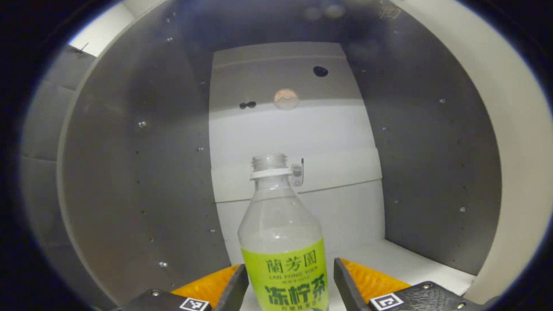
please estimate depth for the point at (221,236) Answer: 33.3 centimeters
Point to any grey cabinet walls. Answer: (142,188)
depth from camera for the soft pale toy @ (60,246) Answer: not in view
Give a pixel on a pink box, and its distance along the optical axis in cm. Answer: can't see any pink box
